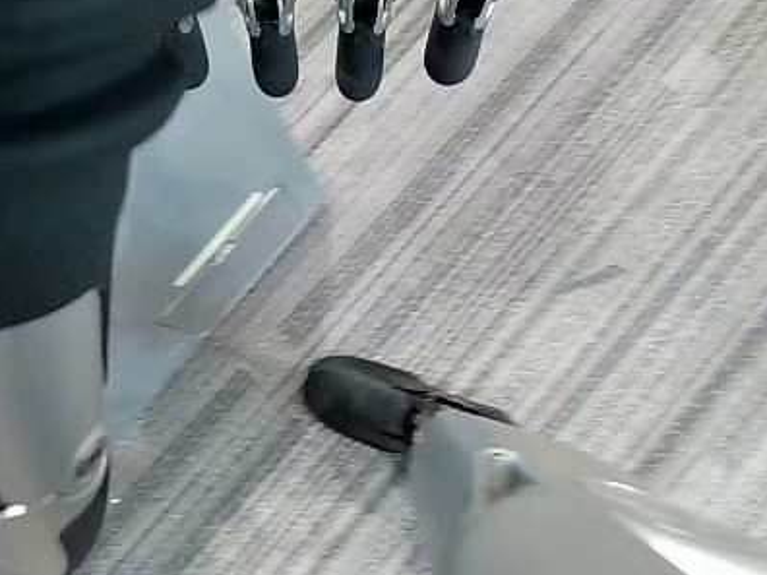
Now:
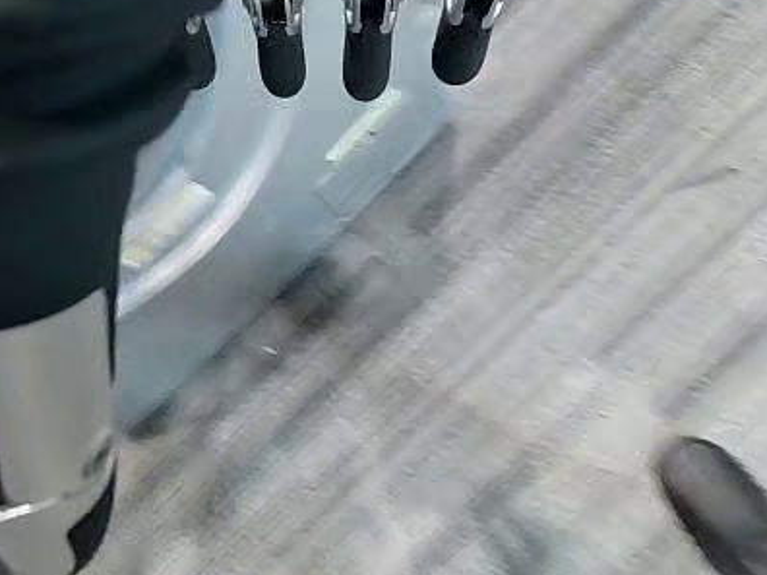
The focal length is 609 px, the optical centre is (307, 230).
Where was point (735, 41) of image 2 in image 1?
[615, 124]
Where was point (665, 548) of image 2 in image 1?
out of view
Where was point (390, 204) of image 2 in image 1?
[259, 304]
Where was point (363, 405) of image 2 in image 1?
[231, 563]
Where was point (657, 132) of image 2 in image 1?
[543, 224]
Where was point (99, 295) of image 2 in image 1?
on the gripper
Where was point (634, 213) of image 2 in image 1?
[524, 318]
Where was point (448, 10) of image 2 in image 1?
on the gripper
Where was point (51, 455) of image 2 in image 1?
on the gripper
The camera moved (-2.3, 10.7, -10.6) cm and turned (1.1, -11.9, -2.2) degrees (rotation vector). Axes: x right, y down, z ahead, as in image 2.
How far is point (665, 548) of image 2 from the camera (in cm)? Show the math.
Match in image 1: out of view, so can't triangulate
Estimated depth ≈ 49.5 cm
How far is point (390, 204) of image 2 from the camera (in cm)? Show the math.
Match in image 1: (259, 304)
Lens distortion: small
Without the rotation = (259, 304) rotated by (-1.1, 11.9, 2.2) degrees = (383, 317)
Shift in y = 317 − 204 = 113 px
Pixels from centre = 317 − 230 = 87 px
Depth = (focal length × move down − pixels from centre × move ahead) / shift = (609 × 10.7 − 87 × (-10.6)) / 113 = (6516.3 − (-922.2)) / 113 = 7438.5 / 113 = 65.8 cm
